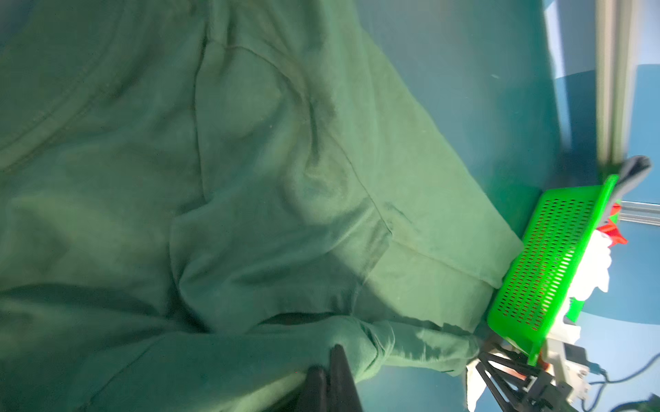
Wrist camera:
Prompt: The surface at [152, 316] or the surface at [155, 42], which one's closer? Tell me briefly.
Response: The surface at [155, 42].

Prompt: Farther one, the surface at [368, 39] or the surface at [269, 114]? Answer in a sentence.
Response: The surface at [368, 39] is the farther one.

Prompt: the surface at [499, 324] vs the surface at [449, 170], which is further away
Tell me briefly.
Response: the surface at [499, 324]

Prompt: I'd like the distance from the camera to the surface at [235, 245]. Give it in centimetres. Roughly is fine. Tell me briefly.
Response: Looks like 16 centimeters.

